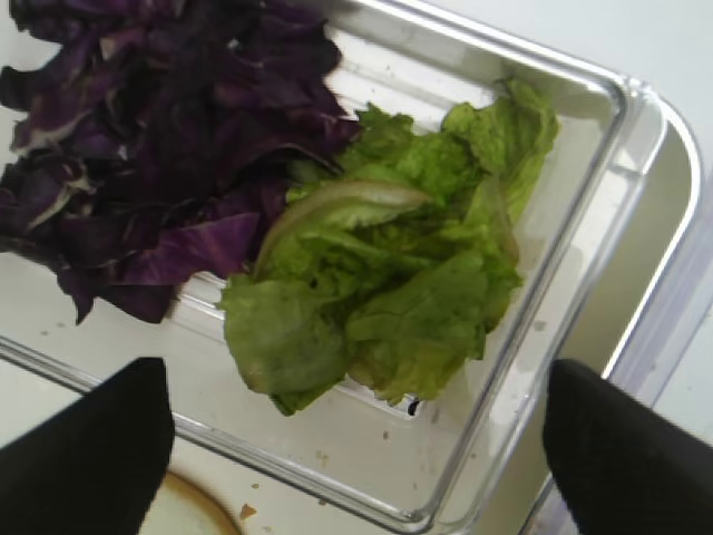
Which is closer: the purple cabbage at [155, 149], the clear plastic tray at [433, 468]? the purple cabbage
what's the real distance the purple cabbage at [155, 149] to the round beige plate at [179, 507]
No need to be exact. ~14 cm
